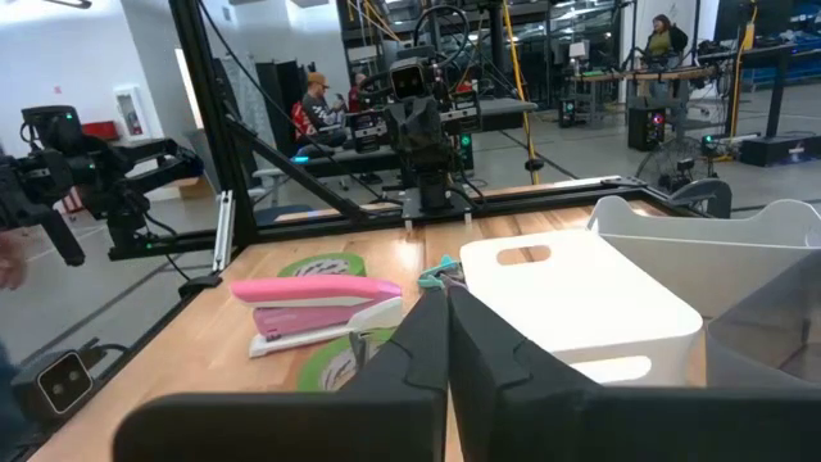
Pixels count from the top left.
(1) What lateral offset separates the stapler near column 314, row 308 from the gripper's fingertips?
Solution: 10.6 cm to the left
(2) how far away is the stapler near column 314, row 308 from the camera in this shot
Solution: 42.8 cm
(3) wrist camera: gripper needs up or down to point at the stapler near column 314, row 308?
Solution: Down
